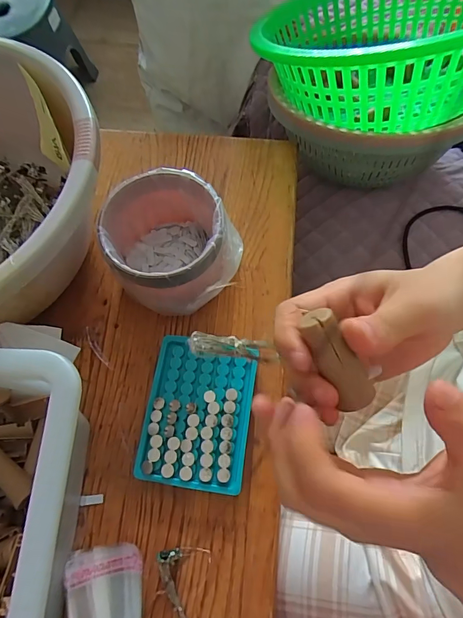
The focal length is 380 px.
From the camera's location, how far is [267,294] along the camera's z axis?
1.365ft

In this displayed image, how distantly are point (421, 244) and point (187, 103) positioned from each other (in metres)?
0.613

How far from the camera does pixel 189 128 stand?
96.9cm

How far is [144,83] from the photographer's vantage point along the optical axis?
907 millimetres

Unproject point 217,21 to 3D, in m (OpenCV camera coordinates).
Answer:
(-0.023, -0.494, 0.657)

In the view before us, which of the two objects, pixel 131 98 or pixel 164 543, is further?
pixel 131 98

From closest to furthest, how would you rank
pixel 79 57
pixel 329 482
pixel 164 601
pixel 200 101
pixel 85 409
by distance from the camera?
pixel 329 482, pixel 164 601, pixel 85 409, pixel 200 101, pixel 79 57

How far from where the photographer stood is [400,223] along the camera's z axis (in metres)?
0.535

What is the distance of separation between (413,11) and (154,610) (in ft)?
2.509

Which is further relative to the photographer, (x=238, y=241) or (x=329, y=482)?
(x=238, y=241)

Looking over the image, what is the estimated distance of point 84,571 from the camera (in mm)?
314

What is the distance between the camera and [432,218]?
21.02 inches

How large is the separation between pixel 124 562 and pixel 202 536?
0.067 meters

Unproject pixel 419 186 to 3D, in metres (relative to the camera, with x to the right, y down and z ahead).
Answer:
(0.271, -0.176, 0.552)

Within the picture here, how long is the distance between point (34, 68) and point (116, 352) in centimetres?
28.5

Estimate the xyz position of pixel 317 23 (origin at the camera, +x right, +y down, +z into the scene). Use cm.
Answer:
(12.4, -41.4, 55.6)

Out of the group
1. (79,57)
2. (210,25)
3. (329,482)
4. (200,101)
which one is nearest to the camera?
(329,482)

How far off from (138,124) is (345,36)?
2.649 feet

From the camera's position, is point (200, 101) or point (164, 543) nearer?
point (164, 543)

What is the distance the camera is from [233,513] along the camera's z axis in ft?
1.107

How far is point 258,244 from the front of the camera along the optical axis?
1.433 ft

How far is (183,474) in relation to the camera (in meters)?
0.334

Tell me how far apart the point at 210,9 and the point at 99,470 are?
712mm
